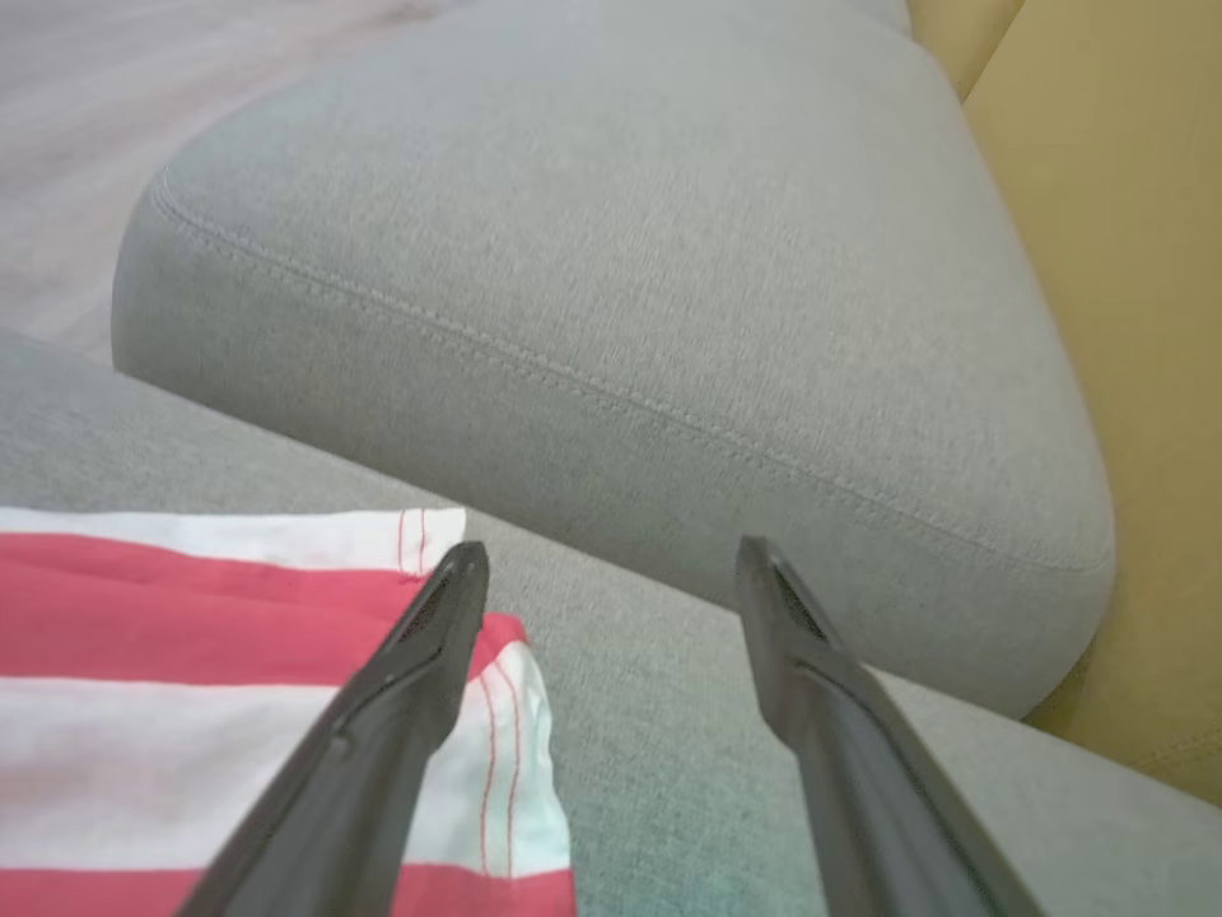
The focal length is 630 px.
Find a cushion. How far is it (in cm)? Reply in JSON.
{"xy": [612, 280], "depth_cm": 29.7}
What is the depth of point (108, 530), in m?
0.14
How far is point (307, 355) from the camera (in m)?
0.29
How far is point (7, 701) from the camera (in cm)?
10.9
